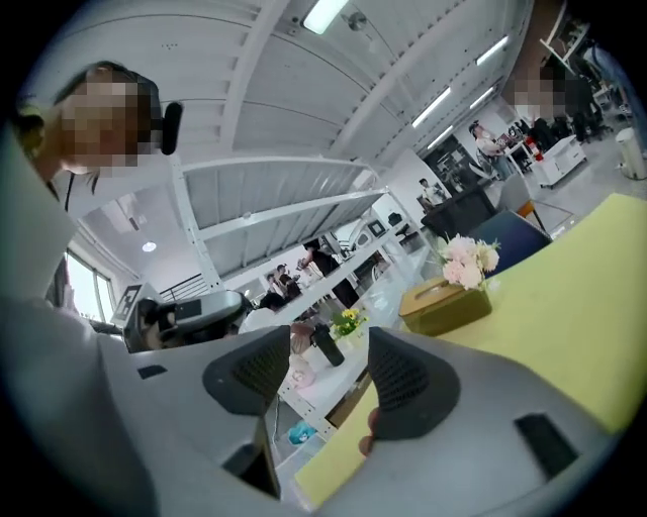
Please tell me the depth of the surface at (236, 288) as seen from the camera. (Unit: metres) Estimated at 5.876 metres.
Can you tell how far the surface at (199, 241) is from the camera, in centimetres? 47.2 centimetres.
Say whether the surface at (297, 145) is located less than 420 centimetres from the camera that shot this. Yes.
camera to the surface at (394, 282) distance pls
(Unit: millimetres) The depth is 1358 millimetres.
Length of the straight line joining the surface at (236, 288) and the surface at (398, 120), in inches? I get 312.1 inches.
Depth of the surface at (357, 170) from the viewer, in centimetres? That's 176.8 centimetres.
